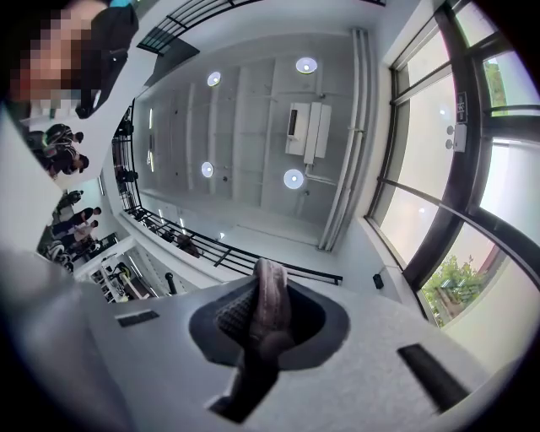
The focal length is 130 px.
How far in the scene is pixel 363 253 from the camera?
1856 millimetres

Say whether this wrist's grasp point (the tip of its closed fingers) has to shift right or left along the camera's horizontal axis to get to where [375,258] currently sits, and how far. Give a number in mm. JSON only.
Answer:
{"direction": "right", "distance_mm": 1461}

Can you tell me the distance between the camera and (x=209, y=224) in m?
4.93

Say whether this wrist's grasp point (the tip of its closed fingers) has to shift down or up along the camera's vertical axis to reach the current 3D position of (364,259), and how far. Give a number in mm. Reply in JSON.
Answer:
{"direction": "down", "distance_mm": 718}

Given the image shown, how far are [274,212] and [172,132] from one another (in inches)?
270.26

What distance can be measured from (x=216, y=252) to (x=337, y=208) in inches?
124.42

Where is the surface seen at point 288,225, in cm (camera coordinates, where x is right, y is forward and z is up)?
(56.4, 428.9, -46.7)

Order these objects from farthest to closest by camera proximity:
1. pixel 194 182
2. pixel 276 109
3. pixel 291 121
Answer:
pixel 194 182, pixel 276 109, pixel 291 121

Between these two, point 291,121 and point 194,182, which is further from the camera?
point 194,182

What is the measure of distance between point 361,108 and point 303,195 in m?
2.86

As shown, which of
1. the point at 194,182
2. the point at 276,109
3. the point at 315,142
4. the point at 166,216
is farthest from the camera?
the point at 166,216

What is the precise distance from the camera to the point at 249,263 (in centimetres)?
269.4

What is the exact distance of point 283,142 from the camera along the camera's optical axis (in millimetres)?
3846

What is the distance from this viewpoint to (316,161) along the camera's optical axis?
11.238 ft

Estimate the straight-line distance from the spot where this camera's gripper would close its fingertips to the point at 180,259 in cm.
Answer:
291.9

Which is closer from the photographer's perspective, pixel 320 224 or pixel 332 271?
pixel 332 271

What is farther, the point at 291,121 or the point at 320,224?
the point at 320,224

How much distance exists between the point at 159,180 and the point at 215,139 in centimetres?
504.4

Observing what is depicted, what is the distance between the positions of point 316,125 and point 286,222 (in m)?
3.11

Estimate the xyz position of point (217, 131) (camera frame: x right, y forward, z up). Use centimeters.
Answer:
(-228.6, 456.8, 335.6)

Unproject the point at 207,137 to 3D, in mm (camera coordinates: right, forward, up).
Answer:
(-2843, 4783, 3230)

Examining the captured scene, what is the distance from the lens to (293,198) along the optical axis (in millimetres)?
4399

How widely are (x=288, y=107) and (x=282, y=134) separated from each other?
915 mm

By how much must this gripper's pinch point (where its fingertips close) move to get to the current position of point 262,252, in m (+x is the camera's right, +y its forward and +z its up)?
(-0.235, 3.065, -0.988)

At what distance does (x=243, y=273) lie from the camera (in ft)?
7.86

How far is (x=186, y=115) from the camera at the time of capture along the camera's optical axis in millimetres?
4449

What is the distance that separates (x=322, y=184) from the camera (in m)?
3.69
